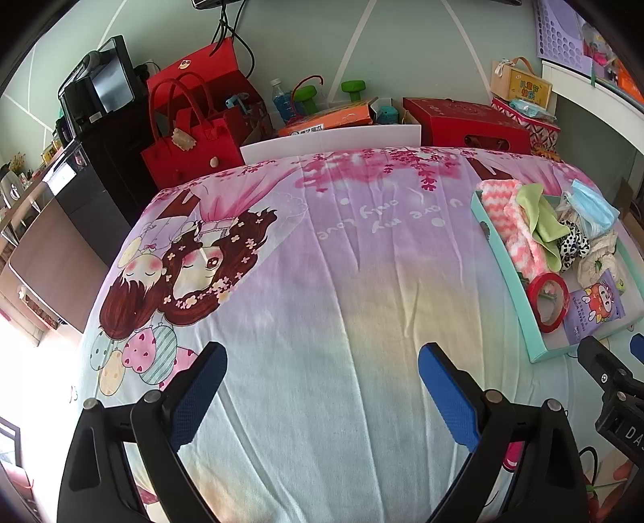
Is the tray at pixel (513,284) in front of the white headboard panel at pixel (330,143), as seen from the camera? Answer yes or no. yes
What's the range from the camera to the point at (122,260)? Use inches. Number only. 13.2
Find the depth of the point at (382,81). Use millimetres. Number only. 586
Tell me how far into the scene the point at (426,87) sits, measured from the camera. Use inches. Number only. 22.8
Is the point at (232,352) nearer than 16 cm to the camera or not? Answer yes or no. no
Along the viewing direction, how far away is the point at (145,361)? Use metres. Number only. 0.228
